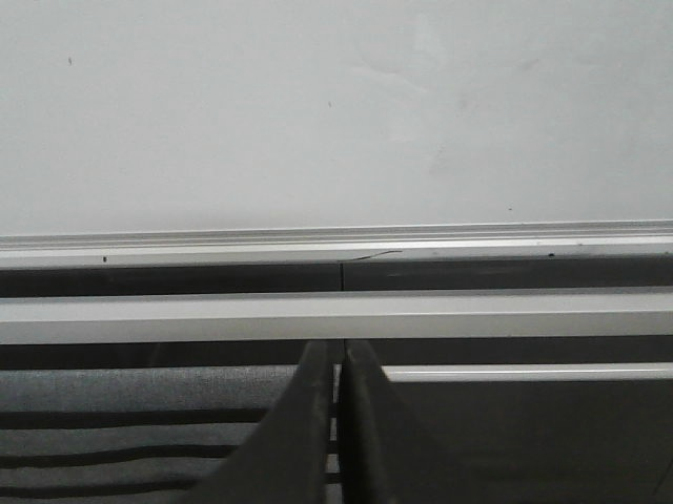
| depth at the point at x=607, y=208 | 9.6 inches |
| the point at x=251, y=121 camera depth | 8.7 inches |
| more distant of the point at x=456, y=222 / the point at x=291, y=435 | The point at x=456, y=222 |
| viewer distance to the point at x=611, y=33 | 7.8 inches |
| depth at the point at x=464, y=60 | 8.1 inches |
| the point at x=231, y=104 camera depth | 8.6 inches |
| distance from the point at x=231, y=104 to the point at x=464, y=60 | 3.8 inches |
